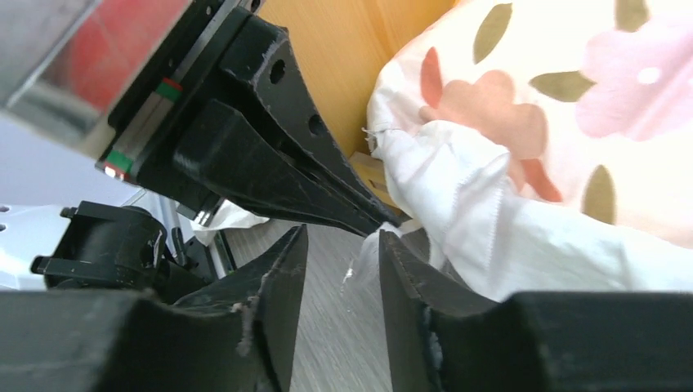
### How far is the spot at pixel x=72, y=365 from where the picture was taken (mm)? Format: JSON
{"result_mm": 30}

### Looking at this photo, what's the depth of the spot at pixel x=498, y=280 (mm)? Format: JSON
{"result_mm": 187}

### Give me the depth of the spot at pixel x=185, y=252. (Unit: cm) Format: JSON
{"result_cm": 43.1}

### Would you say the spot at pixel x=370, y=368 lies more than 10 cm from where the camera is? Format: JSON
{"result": true}

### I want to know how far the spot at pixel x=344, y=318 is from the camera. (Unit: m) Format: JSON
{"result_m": 0.300}

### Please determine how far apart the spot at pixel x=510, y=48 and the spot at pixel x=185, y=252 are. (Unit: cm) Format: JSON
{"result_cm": 40.3}

